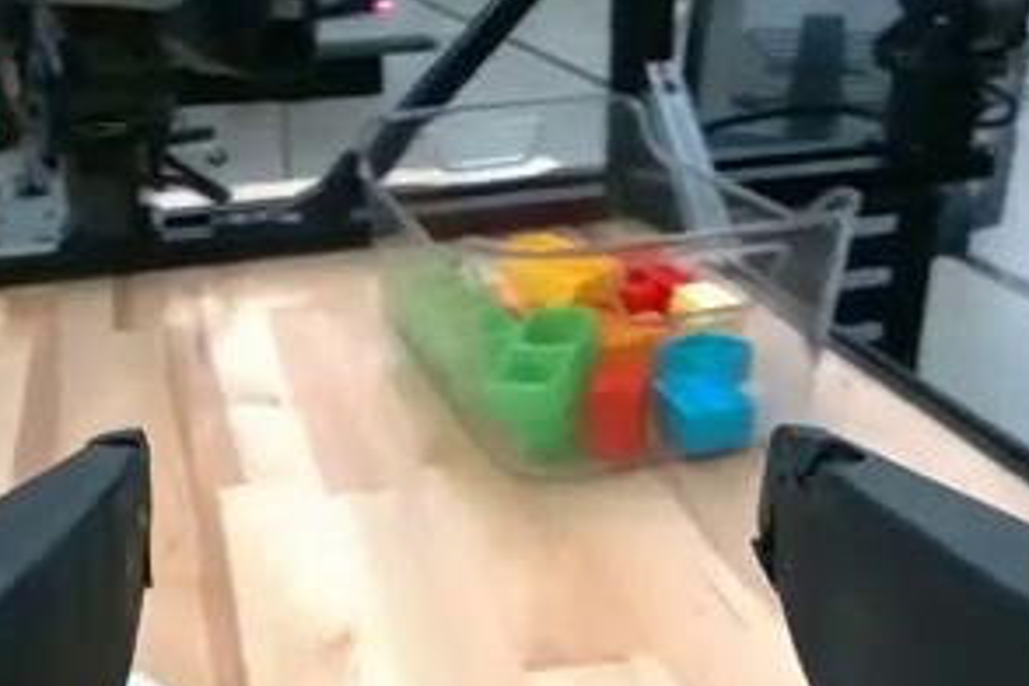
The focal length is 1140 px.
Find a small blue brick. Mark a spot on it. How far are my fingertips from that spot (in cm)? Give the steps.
Where the fingertips would meet: pixel (465, 475), depth: about 11.0 cm
Small blue brick: pixel (705, 407), depth: about 47.9 cm
Forward = object depth - fingertip depth = 47.9 - 11.0 = 36.9 cm
Right of the fingertips: about 13.6 cm
Down from the fingertips: about 3.6 cm
Total distance = sqrt(forward^2 + right^2 + down^2) = sqrt(36.9^2 + 13.6^2 + 3.6^2) = 39.5 cm
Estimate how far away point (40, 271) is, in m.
0.726
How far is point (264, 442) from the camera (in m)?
0.519
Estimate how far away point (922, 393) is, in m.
0.528
